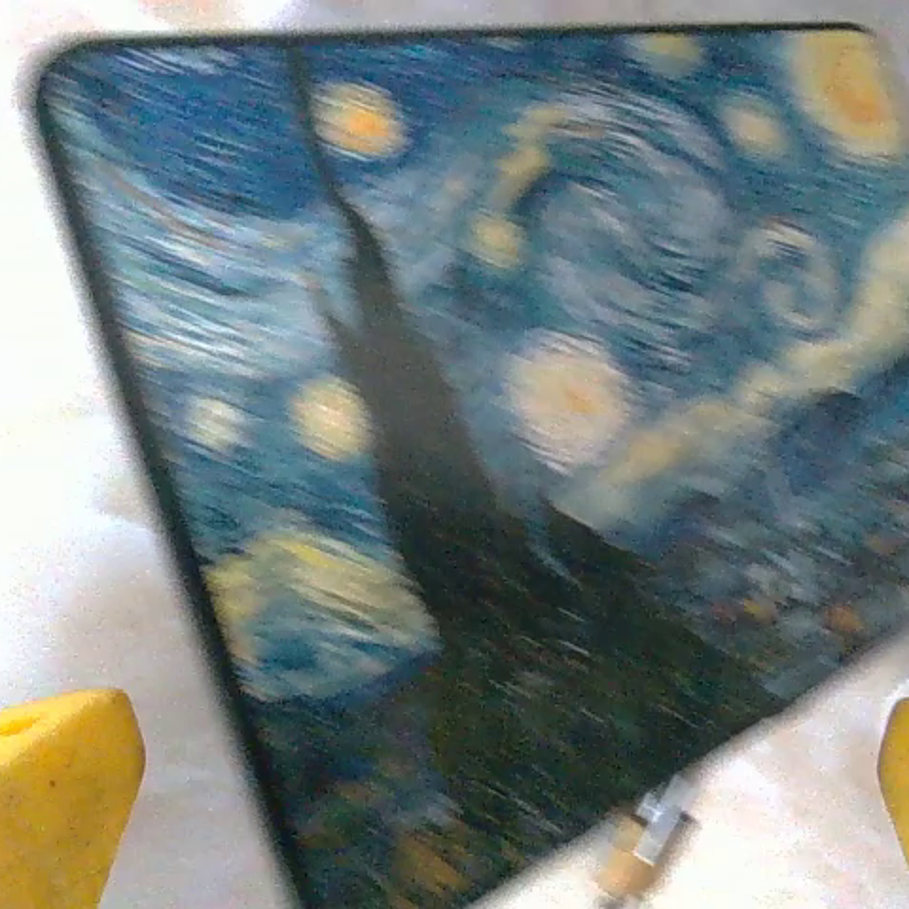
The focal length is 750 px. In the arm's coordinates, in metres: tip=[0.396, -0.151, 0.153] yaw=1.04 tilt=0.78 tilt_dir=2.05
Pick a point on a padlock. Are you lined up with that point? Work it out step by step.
Padlock: pixel (641, 856)
Spot straight below the gripper: (377, 686)
Offset right in the picture ≈ 0.124 m
Offset up in the picture ≈ -0.071 m
Picture right, in the arm's axes = (cos(yaw), sin(yaw)) = (cos(1.04), sin(1.04)) = (0.506, 0.862)
Picture up, in the arm's axes = (-sin(yaw), cos(yaw)) = (-0.862, 0.506)
Move = offset right * picture right + offset up * picture up = 0.124 * (0.506, 0.862) + (-0.071) * (-0.862, 0.506) = (0.124, 0.071) m
New position = tip + move = (0.396, -0.151) + (0.124, 0.071) = (0.520, -0.080) m
Length of the move = sqrt(0.124^2 + 0.071^2) = 0.143 m
Lined up (within 0.02 m)? 0.143 >= 0.02, so no
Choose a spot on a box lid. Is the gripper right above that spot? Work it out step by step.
Box lid: pixel (536, 379)
Spot straight below the gripper: (377, 686)
Offset right in the picture ≈ 0.032 m
Offset up in the picture ≈ 0.064 m
Picture right, in the arm's axes = (cos(yaw), sin(yaw)) = (cos(1.04), sin(1.04)) = (0.506, 0.862)
Picture up, in the arm's axes = (-sin(yaw), cos(yaw)) = (-0.862, 0.506)
Move = offset right * picture right + offset up * picture up = 0.032 * (0.506, 0.862) + 0.064 * (-0.862, 0.506) = (-0.039, 0.060) m
New position = tip + move = (0.396, -0.151) + (-0.039, 0.060) = (0.357, -0.091) m
Length of the move = sqrt((-0.039)^2 + 0.060^2) = 0.072 m
Lined up (within 0.02 m)? 0.072 >= 0.02, so no
